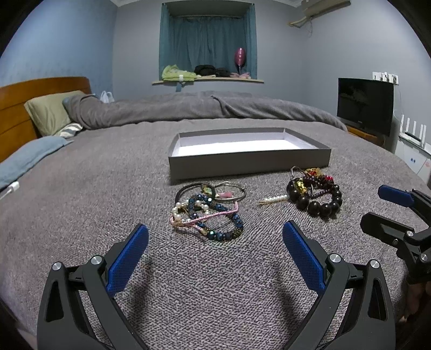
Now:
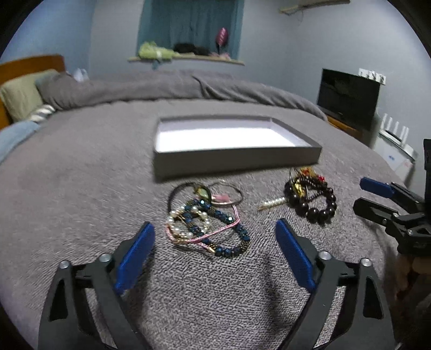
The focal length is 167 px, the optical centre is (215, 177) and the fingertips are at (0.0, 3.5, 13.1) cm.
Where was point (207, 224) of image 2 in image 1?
[206, 214]
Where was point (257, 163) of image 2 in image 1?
[263, 167]
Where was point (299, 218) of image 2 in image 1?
[299, 212]
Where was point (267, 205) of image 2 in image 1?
[267, 201]
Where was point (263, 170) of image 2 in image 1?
[270, 173]
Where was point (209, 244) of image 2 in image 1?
[203, 227]
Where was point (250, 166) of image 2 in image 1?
[257, 170]
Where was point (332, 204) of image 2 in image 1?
[336, 199]
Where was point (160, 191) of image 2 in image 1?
[172, 190]
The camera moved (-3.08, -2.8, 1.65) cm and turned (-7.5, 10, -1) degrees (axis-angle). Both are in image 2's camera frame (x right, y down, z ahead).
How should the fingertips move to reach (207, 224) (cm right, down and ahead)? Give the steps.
Match in image 1: (206, 214)
Lens distortion: small
With the camera's turn undone = (206, 214) rotated by (7.5, -10, 1) degrees = (176, 192)
Parallax in y = 192 − 224 = -32 px
Pixels from centre = 192 − 177 = 15 px
Depth = (focal length × move down − pixels from centre × move ahead) ÷ parallax = (167 × (-2.8) − 15 × 1.65) ÷ (-32) = (-467.6 − 24.75) ÷ (-32) = -492.35 ÷ (-32) = 15.4 cm
Right of the camera ≈ -0.8 cm
Down from the camera ≈ 4.5 cm
From the fingertips = (right, down, depth) − fingertips = (-0.8, 4.5, 15.4) − (0.0, 3.5, 13.1) = (-0.8, 1.0, 2.3) cm
If I closed now, would that point be between the fingertips? no
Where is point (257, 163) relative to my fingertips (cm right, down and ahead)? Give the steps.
Match in image 1: (263, 167)
Lens distortion: small
With the camera's turn undone = (263, 167) rotated by (7.5, -10, 1) degrees = (233, 146)
Parallax in x = 233 − 257 = -24 px
Pixels from centre = 233 − 215 = 18 px
Depth = (focal length × move right − pixels from centre × move ahead) ÷ parallax = (167 × (-3.08) − 18 × 1.65) ÷ (-24) = (-514.36 − 29.7) ÷ (-24) = -544.06 ÷ (-24) = 22.7 cm
Right of the camera ≈ 5.9 cm
Down from the camera ≈ -2.0 cm
From the fingertips = (right, down, depth) − fingertips = (5.9, -2.0, 22.7) − (0.0, 3.5, 13.1) = (5.9, -5.5, 9.6) cm
If I closed now, would that point be between the fingertips? no
